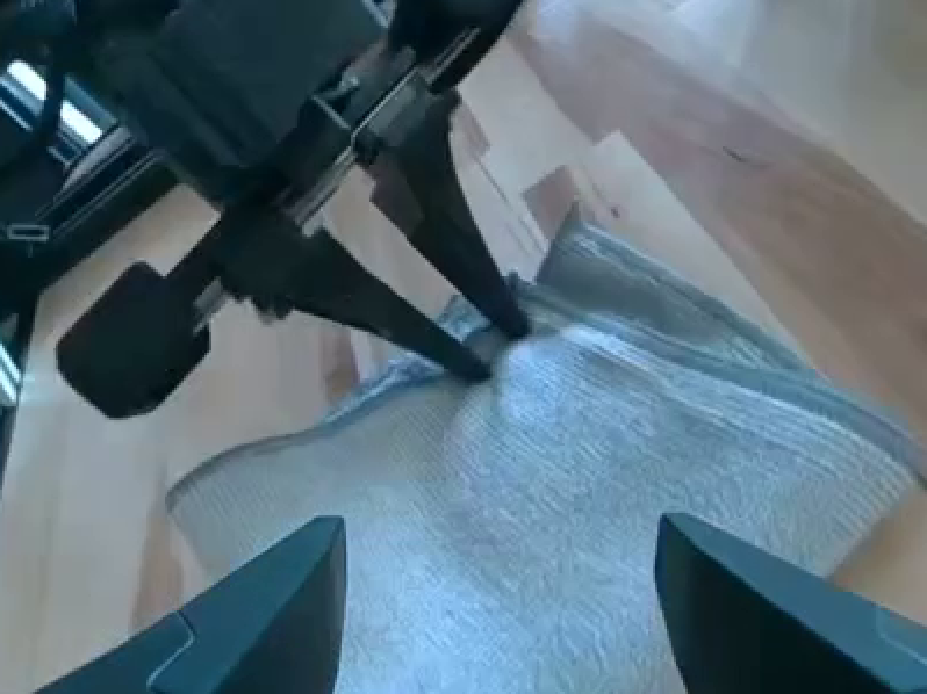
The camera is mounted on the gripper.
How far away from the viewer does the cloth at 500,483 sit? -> The cloth at 500,483 sits about 0.226 m away.
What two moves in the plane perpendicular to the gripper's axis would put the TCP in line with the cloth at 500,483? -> Shift 0.007 m to the right and 0.041 m down.
